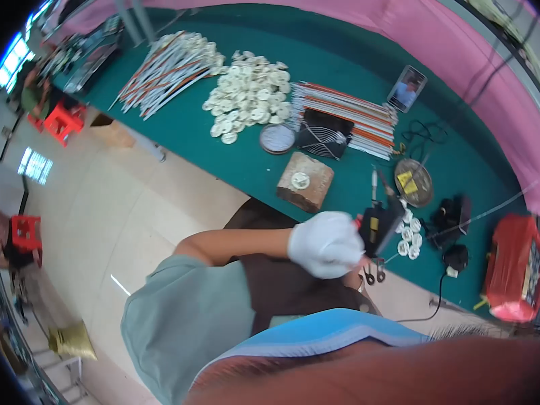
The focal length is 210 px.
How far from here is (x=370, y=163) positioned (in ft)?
1.675

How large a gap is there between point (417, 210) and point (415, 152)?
189 millimetres

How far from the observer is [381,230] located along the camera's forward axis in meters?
0.284

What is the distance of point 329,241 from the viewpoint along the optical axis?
0.252 m

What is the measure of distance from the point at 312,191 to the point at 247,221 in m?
0.203

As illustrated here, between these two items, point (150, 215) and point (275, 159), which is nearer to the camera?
point (275, 159)

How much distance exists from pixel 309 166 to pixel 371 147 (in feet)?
0.685

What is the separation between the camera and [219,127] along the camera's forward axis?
0.522 metres

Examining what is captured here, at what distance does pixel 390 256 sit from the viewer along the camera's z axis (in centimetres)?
45.1

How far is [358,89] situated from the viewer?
2.270 ft

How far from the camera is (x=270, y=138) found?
1.728 ft

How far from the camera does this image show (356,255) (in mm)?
239

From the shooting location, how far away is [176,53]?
1.833 feet

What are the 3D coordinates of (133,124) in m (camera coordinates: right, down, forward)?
(-0.467, -0.264, 0.560)

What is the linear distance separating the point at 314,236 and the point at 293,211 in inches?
8.52

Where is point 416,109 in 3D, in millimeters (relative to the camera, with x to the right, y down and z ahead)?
(507, -336, 539)

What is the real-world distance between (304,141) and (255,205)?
24.3 centimetres

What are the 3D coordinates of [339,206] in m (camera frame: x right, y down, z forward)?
(0.176, 0.009, 0.511)

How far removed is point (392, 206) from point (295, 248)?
15.6cm
